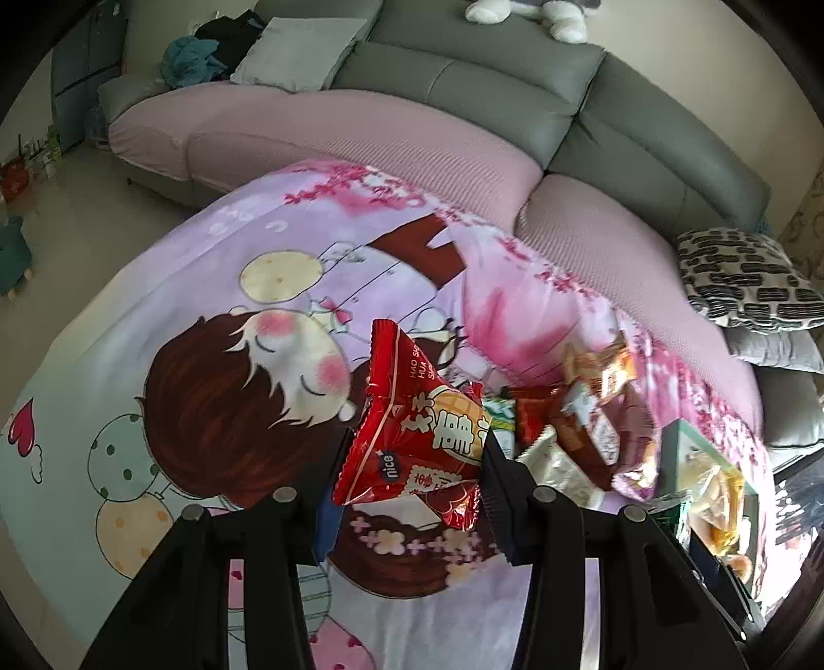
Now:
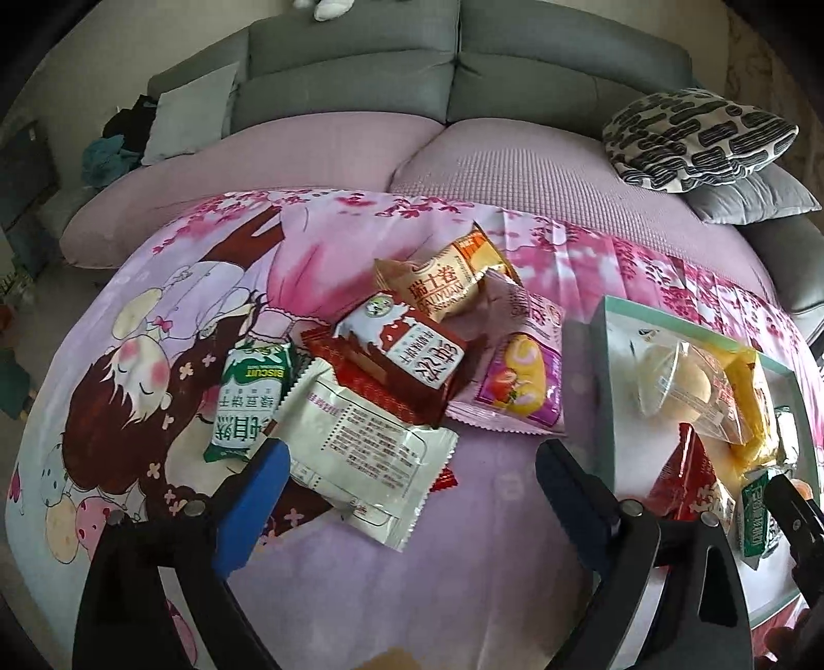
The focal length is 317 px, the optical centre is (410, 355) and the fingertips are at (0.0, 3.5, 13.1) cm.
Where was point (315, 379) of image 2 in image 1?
[548, 443]
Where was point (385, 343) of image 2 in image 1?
[590, 427]
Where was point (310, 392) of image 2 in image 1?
[547, 454]
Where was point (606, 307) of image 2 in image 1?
[680, 428]
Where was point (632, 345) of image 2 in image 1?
[687, 457]
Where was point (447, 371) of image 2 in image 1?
[615, 454]
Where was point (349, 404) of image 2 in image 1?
[568, 468]
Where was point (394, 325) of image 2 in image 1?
[593, 413]
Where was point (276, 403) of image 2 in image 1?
[514, 454]
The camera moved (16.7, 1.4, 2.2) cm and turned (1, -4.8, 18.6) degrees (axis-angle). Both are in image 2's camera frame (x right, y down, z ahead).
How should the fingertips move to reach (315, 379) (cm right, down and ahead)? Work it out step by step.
In image 1: (548, 443)
Lens distortion: too large to triangulate
Depth ~ 15.3 cm
Right of the camera ~ -4.8 cm
Down from the camera ~ 1.2 cm
From the fingertips = (right, down, depth) - fingertips = (-4.8, 1.2, 15.3) - (0.0, 3.5, 13.1) = (-4.8, -2.3, 2.2) cm
Between the fingers? no
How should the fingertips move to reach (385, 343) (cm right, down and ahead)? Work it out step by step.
In image 1: (590, 427)
Lens distortion: too large to triangulate
Depth ~ 16.0 cm
Right of the camera = (x - centre x) * depth / focal length = (385 - 410) * 16.0 / 317 = -1.3 cm
Down from the camera = (y - centre y) * depth / focal length = (343 - 355) * 16.0 / 317 = -0.6 cm
From the fingertips = (right, down, depth) - fingertips = (-1.3, -0.6, 16.0) - (0.0, 3.5, 13.1) = (-1.3, -4.1, 2.9) cm
Between the fingers? no
